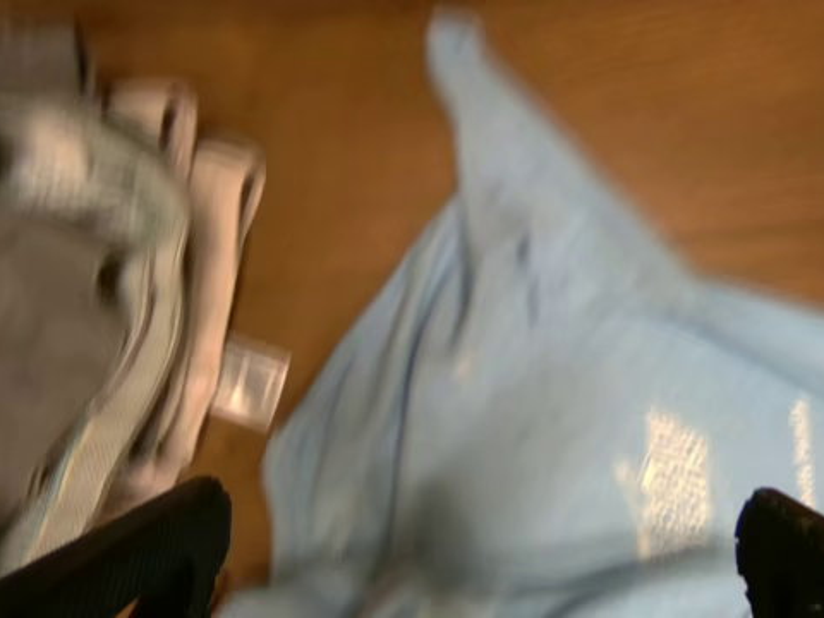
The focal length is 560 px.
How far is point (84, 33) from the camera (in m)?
0.340
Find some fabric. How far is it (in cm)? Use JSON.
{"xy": [567, 393], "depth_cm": 32.2}
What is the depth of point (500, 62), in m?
0.343
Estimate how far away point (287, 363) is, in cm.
32.1
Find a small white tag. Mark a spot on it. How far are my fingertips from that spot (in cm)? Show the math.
Where the fingertips would meet: pixel (482, 507), depth ≈ 9.5 cm
Small white tag: pixel (254, 363), depth ≈ 31.7 cm
Ahead = object depth - fingertip depth = 31.7 - 9.5 = 22.2 cm
Right of the fingertips ≈ -13.2 cm
Down from the fingertips ≈ -0.4 cm
Straight-line distance = sqrt(ahead^2 + right^2 + down^2) = sqrt(22.2^2 + (-13.2)^2 + (-0.4)^2) = 25.8 cm
